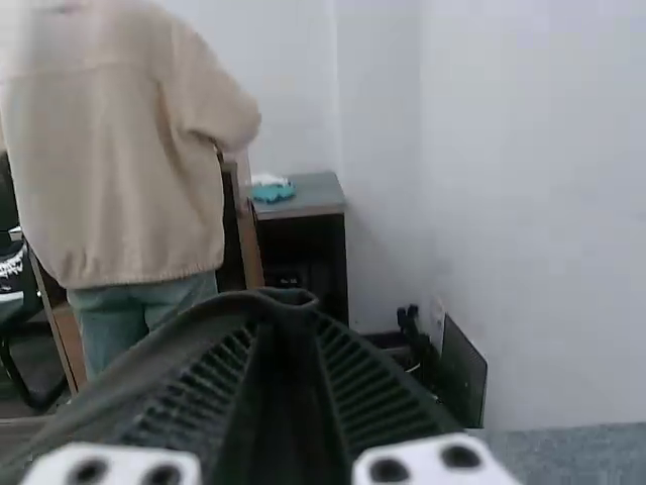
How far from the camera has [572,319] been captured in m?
0.847

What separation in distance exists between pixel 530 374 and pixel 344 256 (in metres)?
0.846

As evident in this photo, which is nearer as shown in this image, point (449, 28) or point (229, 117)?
point (229, 117)

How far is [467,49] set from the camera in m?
1.127

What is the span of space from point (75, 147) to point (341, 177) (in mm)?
970

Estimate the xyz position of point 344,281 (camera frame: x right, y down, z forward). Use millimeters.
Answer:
(107, 173, 1780)

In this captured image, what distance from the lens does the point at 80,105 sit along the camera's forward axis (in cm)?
87.3

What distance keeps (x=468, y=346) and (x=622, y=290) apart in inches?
25.62

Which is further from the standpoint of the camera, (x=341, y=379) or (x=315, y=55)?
(x=315, y=55)

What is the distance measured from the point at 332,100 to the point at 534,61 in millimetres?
829

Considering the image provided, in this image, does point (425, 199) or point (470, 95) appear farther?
point (425, 199)

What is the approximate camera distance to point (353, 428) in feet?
0.278

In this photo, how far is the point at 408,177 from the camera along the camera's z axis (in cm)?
165.8

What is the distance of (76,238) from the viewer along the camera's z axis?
96.4 cm

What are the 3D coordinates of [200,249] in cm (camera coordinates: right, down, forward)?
(-26.3, 2.7, 103.0)

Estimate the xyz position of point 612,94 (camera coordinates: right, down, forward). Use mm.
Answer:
(438, -212, 683)

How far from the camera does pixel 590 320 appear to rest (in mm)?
800

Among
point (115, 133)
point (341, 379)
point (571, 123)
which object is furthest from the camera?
point (115, 133)

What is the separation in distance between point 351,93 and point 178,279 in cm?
91.4

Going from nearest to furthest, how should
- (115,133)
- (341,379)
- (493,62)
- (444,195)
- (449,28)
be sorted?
(341,379) < (115,133) < (493,62) < (449,28) < (444,195)

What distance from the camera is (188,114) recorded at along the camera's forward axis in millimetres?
919

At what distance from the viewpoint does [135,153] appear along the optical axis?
2.958 ft

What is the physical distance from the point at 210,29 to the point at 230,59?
0.364 ft
